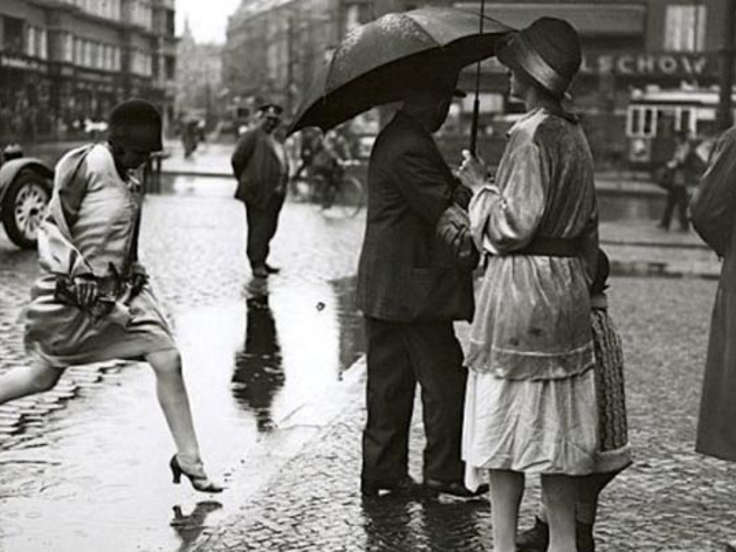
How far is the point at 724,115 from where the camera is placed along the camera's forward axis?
59.6ft

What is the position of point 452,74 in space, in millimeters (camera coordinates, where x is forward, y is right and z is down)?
(5809, 362, -857)

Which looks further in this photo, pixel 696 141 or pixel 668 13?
pixel 668 13

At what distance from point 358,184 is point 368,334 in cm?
2051

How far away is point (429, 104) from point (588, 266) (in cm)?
143

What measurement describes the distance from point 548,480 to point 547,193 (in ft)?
3.21

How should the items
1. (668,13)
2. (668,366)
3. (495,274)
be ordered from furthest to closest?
(668,13) > (668,366) > (495,274)

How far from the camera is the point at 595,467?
4.63 m

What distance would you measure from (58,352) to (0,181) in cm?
1095

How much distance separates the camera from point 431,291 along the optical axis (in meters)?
5.72

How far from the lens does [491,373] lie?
14.8ft

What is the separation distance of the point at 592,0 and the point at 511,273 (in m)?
40.7

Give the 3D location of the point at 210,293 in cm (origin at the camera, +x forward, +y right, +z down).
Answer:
(1286, -148, 17)

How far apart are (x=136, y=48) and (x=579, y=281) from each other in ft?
71.0

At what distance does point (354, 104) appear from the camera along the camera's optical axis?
5946 mm

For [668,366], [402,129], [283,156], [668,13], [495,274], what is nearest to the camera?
[495,274]

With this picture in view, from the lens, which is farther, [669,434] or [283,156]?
[283,156]

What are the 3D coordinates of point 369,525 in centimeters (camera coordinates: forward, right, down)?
(543, 1, 99)

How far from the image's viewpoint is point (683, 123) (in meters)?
43.9

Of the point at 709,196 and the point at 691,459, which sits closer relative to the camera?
the point at 709,196

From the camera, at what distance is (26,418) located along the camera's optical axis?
7393 millimetres

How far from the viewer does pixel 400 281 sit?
18.9 feet

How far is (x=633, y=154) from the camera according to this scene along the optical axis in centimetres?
4487
